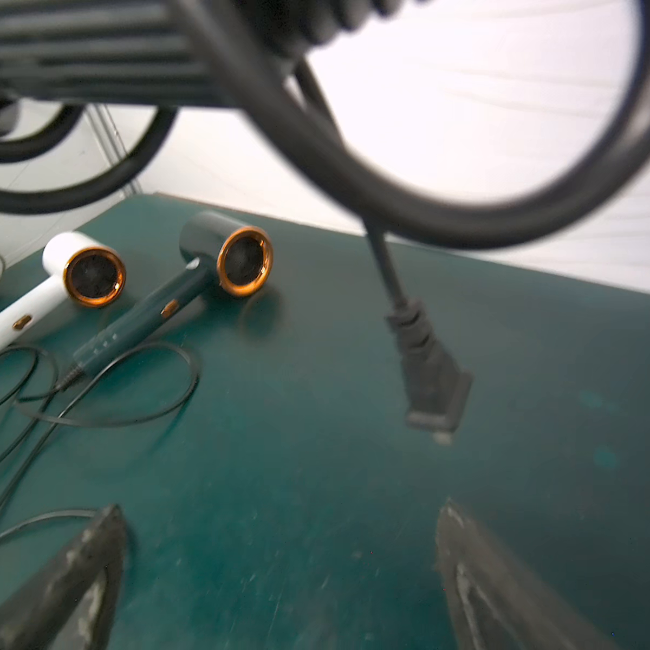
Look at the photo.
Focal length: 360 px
[INFO] fingers to the hair dryer seen at (226, 249) forward along the gripper's axis (m): 0.339
[INFO] the hair dryer seen at (226, 249) lateral offset from the gripper axis (m; use signs: + is right): -0.059
